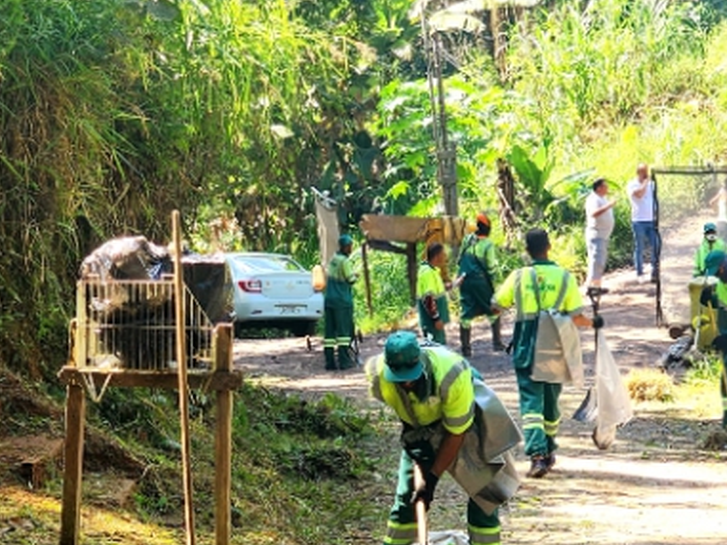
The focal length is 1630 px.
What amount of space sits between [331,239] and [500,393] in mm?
9336

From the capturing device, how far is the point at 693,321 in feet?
63.0

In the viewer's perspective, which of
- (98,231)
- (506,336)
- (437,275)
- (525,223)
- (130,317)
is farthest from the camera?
(525,223)

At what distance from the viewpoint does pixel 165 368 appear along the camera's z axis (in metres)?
8.43

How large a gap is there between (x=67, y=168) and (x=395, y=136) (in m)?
21.1

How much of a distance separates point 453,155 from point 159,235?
51.1ft

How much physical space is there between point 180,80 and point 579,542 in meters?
5.08

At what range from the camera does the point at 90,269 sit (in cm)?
880

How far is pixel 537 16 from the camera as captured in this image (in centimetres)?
3985

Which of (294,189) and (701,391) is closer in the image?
(701,391)

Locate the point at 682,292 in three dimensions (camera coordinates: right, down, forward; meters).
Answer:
(4.21, 0.27, 21.84)

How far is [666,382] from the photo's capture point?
61.5ft

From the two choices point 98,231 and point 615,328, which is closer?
point 98,231

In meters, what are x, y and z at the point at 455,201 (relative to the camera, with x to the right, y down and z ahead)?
(1.58, -1.24, 28.51)

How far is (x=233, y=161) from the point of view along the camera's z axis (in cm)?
1477

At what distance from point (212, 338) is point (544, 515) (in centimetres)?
424

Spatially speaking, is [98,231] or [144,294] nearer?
[144,294]

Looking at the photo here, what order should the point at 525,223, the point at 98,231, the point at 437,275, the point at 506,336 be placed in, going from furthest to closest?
the point at 525,223, the point at 506,336, the point at 437,275, the point at 98,231

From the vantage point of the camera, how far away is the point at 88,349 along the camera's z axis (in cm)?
848

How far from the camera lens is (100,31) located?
12.0 meters

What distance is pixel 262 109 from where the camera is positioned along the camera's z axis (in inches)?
588

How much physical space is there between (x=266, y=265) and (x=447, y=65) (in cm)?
1397

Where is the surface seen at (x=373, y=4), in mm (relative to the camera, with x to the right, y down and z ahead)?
(170, -5000, 30787)
